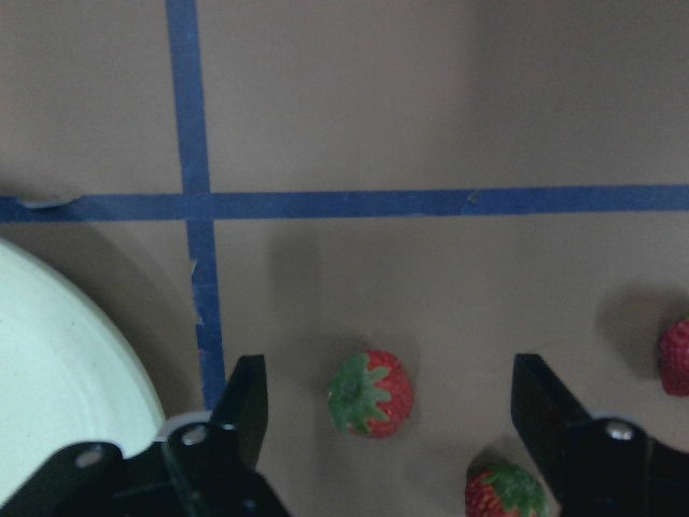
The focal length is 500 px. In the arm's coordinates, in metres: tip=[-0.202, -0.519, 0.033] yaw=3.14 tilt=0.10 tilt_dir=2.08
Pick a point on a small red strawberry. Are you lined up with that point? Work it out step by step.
Small red strawberry: pixel (673, 345)
Going straight down, the gripper lands at: (379, 325)
Offset right in the image ≈ 0.110 m
Offset up in the image ≈ -0.006 m
Image right, in the arm's axes = (cos(yaw), sin(yaw)) = (cos(3.14), sin(3.14)) = (-1.000, 0.002)
Image up, in the arm's axes = (-sin(yaw), cos(yaw)) = (-0.002, -1.000)
Move = offset right · image right + offset up · image up = 0.110 · (-1.000, 0.002) + (-0.006) · (-0.002, -1.000) = (-0.110, 0.006) m
New position = tip + move = (-0.202, -0.519) + (-0.110, 0.006) = (-0.312, -0.513) m
Length of the move = √((-0.110)² + 0.006²) = 0.110 m
Lined up (within 0.02 m)? 0.110 ≥ 0.02, so no
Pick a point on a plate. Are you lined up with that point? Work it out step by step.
Plate: pixel (75, 382)
Going straight down, the gripper lands at: (379, 325)
Offset right in the image ≈ -0.116 m
Offset up in the image ≈ -0.016 m
Image right, in the arm's axes = (cos(yaw), sin(yaw)) = (cos(3.14), sin(3.14)) = (-1.000, 0.002)
Image up, in the arm's axes = (-sin(yaw), cos(yaw)) = (-0.002, -1.000)
Move = offset right · image right + offset up · image up = -0.116 · (-1.000, 0.002) + (-0.016) · (-0.002, -1.000) = (0.116, 0.016) m
New position = tip + move = (-0.202, -0.519) + (0.116, 0.016) = (-0.086, -0.503) m
Length of the move = √(0.116² + 0.016²) = 0.117 m
Lined up (within 0.02 m)? 0.117 ≥ 0.02, so no
